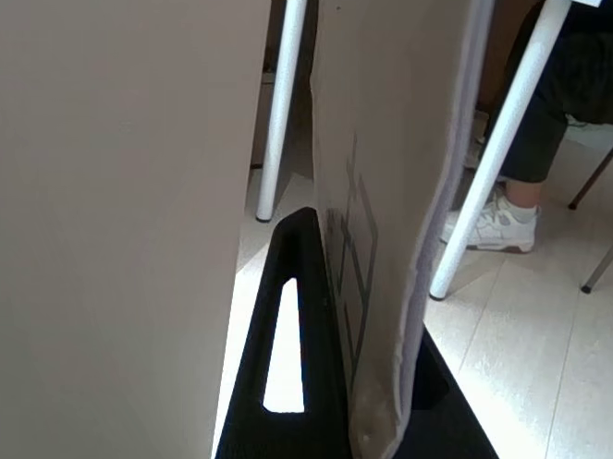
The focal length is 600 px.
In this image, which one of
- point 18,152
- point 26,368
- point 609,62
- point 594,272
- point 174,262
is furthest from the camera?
point 594,272

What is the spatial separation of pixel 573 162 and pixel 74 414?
1895 mm

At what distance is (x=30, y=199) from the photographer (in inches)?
14.00

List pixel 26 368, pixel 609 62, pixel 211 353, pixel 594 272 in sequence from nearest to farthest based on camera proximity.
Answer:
pixel 26 368, pixel 211 353, pixel 609 62, pixel 594 272

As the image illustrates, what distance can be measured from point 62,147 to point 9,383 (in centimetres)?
18.4

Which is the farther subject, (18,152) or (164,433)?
(164,433)

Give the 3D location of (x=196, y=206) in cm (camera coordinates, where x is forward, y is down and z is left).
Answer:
(49.2, -1.8, 9.2)

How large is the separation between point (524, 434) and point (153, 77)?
1.06m

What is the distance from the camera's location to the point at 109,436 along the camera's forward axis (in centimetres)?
55.4

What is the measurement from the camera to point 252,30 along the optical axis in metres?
0.45

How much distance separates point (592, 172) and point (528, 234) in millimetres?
567

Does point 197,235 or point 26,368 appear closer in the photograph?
point 26,368

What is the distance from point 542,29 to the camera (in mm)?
1064

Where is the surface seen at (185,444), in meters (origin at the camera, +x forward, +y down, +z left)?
(0.691, 0.254, 0.144)

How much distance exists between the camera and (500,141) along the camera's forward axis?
1.17 m

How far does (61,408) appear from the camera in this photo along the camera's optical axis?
1.565 feet

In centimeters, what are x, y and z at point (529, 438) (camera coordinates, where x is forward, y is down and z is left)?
(116.9, 40.3, -42.4)

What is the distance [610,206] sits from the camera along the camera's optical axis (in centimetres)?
187.8

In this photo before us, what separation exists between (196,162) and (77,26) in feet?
0.51

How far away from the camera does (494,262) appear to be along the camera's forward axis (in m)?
1.56

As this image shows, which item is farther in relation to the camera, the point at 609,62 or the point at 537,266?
the point at 537,266

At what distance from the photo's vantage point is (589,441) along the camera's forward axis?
1193mm

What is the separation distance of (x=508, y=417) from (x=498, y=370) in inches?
4.57
